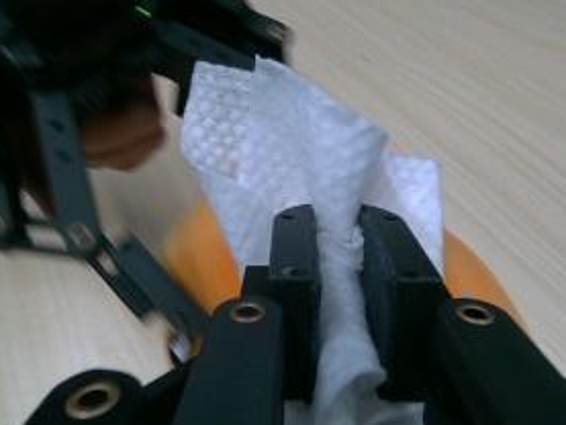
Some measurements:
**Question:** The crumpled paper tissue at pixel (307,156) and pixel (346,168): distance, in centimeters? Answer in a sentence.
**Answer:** Measured point to point, the crumpled paper tissue at pixel (307,156) and pixel (346,168) are 1.4 cm apart.

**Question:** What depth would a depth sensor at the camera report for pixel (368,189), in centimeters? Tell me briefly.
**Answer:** The range from the camera to pixel (368,189) is 12.8 cm.

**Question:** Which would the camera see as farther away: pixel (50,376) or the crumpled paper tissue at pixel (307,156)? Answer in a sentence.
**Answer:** Of pixel (50,376) and the crumpled paper tissue at pixel (307,156), the one with the larger depth is pixel (50,376).

